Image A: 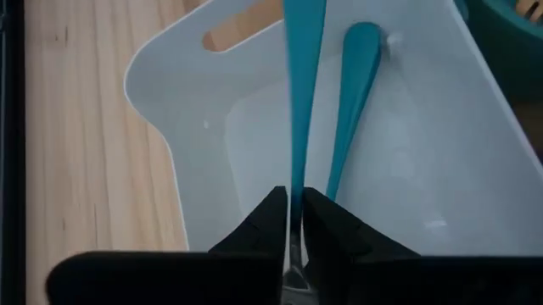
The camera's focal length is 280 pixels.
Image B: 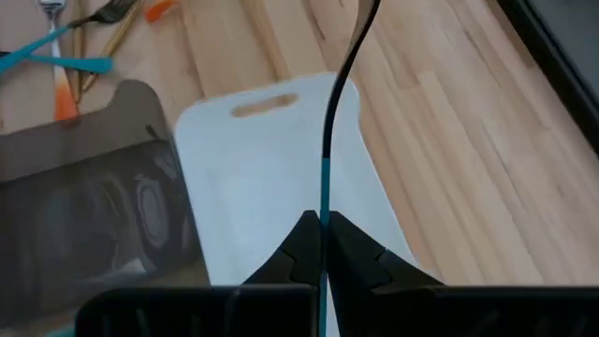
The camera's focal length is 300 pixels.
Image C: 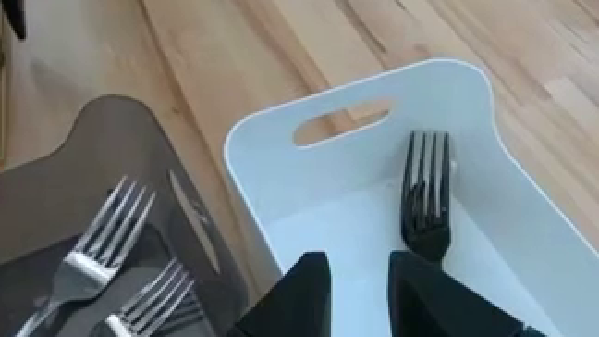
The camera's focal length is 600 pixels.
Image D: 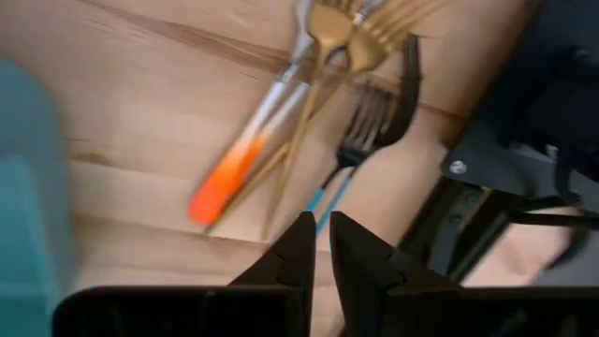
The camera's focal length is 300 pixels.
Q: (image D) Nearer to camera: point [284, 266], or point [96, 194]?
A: Point [284, 266]
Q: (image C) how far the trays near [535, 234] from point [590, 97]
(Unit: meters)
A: ~0.169 m
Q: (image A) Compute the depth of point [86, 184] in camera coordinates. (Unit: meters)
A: ~0.253 m
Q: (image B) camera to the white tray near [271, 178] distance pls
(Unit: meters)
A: ~0.288 m
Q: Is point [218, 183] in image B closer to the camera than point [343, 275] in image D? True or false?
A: False
